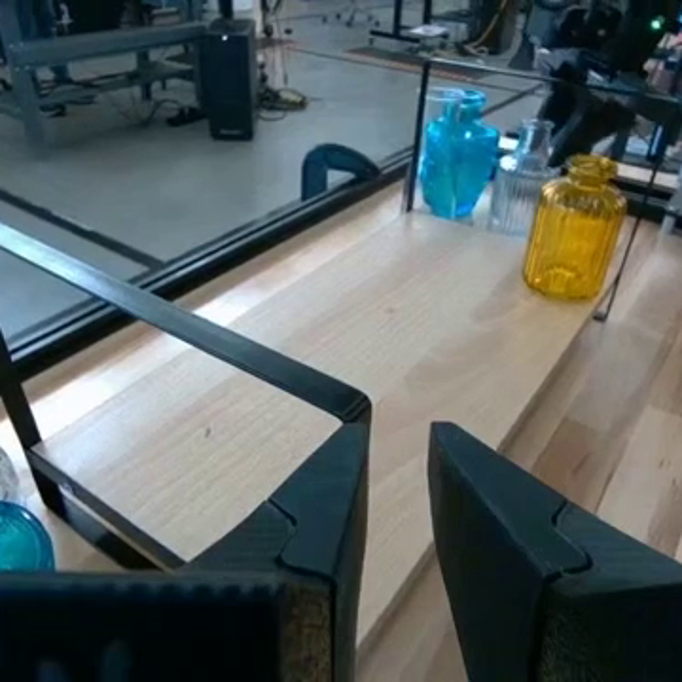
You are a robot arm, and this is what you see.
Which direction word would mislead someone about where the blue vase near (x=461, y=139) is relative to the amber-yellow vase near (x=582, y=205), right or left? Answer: Right.
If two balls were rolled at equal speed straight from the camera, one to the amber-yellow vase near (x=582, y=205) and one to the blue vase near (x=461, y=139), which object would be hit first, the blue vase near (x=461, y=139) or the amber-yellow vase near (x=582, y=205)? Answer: The amber-yellow vase.
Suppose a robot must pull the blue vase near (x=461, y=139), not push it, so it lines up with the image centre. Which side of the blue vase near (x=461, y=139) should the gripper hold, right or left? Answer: Left.
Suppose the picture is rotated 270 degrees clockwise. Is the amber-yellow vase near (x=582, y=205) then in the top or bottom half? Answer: Top.
